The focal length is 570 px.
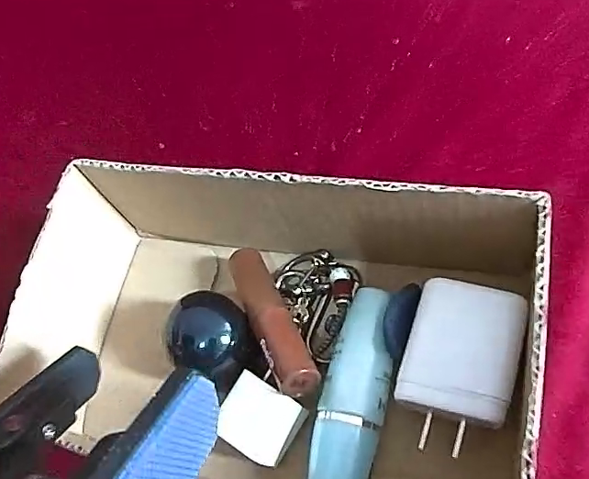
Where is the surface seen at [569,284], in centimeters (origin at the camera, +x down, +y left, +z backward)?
(2.1, -11.8, -22.1)

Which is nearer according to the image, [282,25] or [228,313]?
[228,313]

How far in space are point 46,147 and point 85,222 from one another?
14.1 cm

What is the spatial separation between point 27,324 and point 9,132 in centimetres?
22.6

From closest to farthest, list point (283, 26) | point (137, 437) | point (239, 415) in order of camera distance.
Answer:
point (137, 437) < point (239, 415) < point (283, 26)

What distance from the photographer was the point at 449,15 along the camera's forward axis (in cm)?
30.6

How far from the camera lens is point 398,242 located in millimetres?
228

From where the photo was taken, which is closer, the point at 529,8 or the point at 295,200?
the point at 295,200

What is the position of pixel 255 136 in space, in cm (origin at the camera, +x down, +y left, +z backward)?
(-5.7, 2.3, -31.0)

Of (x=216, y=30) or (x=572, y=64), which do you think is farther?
(x=216, y=30)

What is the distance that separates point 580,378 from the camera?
0.204 meters

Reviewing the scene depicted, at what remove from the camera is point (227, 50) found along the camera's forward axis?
1.153ft

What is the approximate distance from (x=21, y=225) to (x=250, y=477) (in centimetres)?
22.5

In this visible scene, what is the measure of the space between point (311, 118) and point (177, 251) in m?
0.101

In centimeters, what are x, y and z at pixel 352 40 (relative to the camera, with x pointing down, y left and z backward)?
(-11.8, -3.1, -32.0)

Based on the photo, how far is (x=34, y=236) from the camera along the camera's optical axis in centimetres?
33.5

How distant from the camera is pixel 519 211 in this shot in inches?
7.18

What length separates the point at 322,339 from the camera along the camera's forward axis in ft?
0.781

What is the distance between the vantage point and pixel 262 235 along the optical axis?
0.846 ft

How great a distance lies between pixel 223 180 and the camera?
0.726 feet

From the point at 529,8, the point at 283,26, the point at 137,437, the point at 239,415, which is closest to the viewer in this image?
the point at 137,437

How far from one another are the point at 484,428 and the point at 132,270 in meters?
0.194

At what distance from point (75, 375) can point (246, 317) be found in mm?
80
